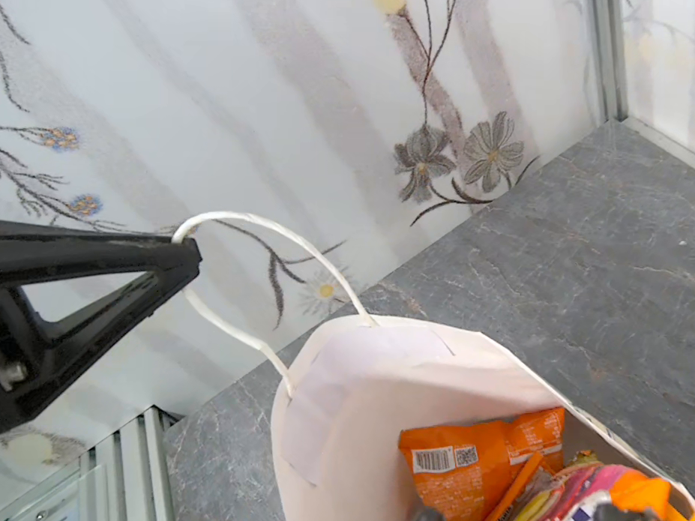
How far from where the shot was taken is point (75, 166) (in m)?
0.551

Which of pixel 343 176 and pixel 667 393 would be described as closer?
pixel 667 393

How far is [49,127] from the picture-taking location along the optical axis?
0.529m

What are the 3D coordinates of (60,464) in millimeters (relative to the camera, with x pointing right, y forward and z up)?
(-317, 739, -224)

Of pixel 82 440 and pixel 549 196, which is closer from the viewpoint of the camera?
pixel 549 196

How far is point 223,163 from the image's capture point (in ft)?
1.896

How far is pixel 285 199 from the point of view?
0.616 meters

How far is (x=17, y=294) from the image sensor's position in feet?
0.768

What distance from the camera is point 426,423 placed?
1.203 feet

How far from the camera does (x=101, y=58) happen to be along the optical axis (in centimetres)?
50.7

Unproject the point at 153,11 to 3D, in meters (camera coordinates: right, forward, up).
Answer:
(-0.151, 0.493, 0.195)

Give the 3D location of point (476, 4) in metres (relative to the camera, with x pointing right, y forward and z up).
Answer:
(0.144, 0.547, 0.268)

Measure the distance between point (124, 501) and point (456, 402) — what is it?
465mm

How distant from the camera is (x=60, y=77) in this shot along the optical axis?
51.0cm

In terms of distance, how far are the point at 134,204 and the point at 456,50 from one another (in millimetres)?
362

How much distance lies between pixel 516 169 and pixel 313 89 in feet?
0.973

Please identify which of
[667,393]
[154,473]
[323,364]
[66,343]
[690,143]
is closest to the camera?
[66,343]

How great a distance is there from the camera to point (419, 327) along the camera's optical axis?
29.1cm

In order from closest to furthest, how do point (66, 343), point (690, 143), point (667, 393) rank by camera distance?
point (66, 343) → point (667, 393) → point (690, 143)

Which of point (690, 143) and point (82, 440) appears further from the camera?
point (82, 440)

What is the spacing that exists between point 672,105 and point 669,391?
353mm

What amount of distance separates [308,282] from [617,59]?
49.1 cm

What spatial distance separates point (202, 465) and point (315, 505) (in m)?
0.386
